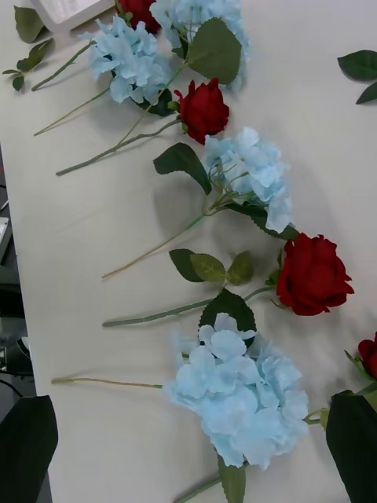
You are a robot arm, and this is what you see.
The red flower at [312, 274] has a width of 7 cm.
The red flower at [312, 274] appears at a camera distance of 32 cm.
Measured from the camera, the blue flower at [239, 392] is 26 cm away.
